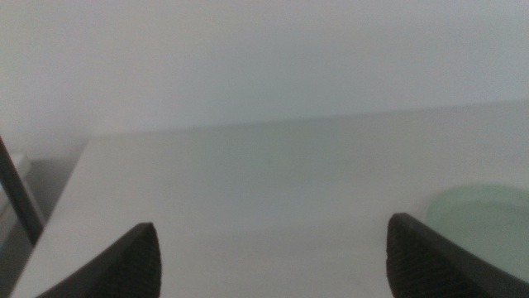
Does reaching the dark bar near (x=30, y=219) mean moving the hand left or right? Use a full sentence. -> With the gripper as reference, the dark bar near (x=30, y=219) sits to the left.
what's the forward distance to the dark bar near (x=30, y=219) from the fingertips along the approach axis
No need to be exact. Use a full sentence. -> In the gripper's forward direction, the gap from the tips to the dark bar near (x=30, y=219) measures 30 centimetres.
